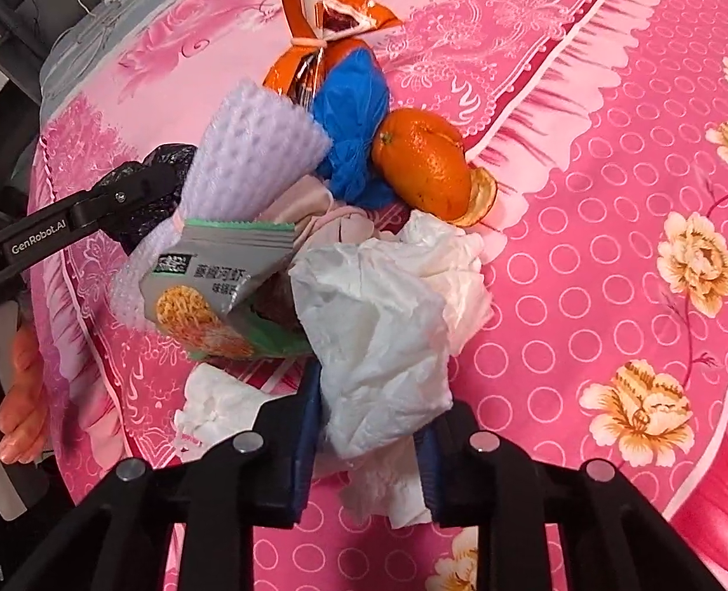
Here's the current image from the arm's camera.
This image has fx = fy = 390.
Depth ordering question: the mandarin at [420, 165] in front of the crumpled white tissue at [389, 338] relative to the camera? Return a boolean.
false
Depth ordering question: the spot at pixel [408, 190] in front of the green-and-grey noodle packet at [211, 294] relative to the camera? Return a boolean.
false
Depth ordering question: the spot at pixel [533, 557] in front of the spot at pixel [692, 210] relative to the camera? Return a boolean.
true
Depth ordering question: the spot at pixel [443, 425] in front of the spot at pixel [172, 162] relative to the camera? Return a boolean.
true
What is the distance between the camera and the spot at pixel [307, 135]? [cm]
15.9
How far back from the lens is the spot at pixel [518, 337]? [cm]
15.4
